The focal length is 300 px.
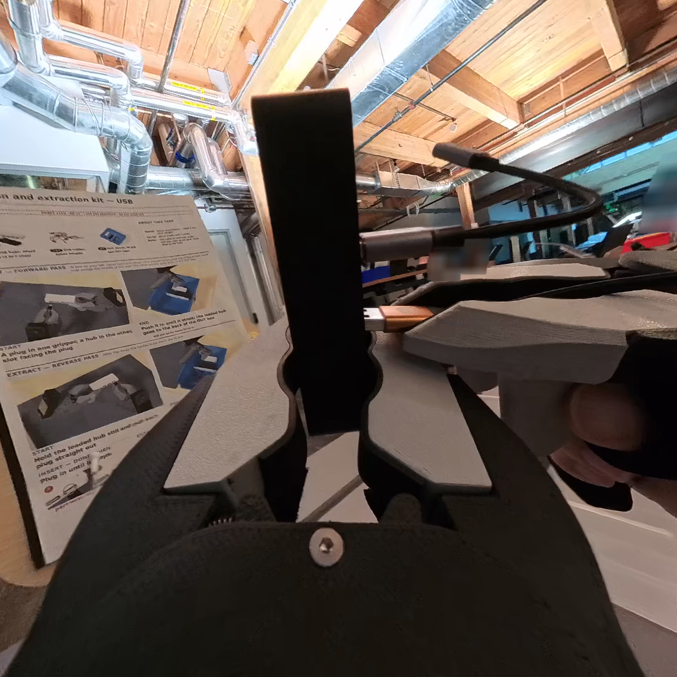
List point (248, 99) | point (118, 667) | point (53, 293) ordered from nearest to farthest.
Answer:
1. point (118, 667)
2. point (53, 293)
3. point (248, 99)

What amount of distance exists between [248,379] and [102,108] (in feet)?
9.88

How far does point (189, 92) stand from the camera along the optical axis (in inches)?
98.33

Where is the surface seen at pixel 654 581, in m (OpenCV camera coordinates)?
(0.267, 0.206, 0.251)

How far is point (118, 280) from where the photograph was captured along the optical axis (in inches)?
15.85

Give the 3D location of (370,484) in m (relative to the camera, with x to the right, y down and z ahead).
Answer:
(0.008, 0.038, 0.076)

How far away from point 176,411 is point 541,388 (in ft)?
0.36

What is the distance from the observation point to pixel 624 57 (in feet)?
12.30

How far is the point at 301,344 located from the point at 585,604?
80 mm

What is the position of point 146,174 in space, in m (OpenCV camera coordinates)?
(-1.687, -1.424, 2.584)

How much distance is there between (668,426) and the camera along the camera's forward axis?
81mm

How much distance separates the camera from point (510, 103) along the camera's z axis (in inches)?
184.40

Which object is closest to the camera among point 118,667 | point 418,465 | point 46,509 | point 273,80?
point 118,667

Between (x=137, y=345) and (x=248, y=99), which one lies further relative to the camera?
(x=248, y=99)

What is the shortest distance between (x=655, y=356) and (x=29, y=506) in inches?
18.37

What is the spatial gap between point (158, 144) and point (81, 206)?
13.652 feet

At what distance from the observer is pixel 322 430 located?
108 millimetres

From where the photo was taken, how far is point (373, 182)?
4.72 meters

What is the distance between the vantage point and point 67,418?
0.33 metres

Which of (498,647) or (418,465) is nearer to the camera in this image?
(498,647)

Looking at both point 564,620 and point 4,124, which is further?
point 4,124

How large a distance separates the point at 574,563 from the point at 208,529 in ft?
0.21

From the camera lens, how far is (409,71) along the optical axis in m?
2.31
